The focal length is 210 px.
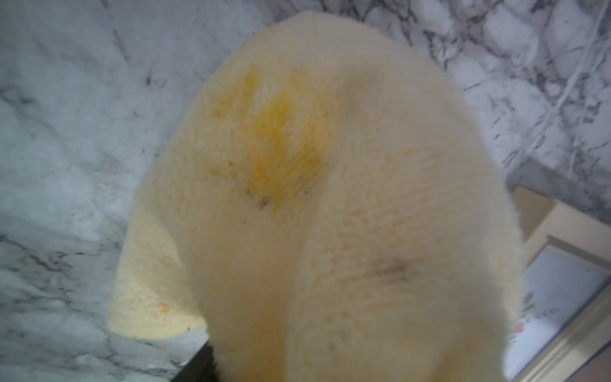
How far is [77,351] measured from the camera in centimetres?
13.0

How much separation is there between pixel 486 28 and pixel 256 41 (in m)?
0.100

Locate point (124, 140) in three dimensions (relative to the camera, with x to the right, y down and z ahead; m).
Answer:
(-0.078, -0.021, 0.090)

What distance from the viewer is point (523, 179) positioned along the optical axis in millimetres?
126

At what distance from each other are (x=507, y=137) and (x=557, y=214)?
50 mm

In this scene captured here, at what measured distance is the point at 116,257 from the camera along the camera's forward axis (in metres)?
0.110

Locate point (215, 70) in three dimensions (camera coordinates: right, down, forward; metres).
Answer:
(-0.037, -0.045, 0.084)

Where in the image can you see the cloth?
[331,198]

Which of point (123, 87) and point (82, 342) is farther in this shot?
point (82, 342)

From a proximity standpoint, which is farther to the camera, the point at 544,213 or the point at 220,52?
the point at 544,213

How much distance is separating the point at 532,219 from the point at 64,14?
0.228 meters

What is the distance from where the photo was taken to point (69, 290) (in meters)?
0.114

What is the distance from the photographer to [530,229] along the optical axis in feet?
0.401

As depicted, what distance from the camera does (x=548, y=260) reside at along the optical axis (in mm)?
140

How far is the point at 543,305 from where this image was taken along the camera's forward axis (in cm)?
16.4

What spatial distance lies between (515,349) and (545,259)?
9.8 cm

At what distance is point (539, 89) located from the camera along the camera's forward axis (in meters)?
0.107

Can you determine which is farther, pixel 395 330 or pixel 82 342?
pixel 82 342
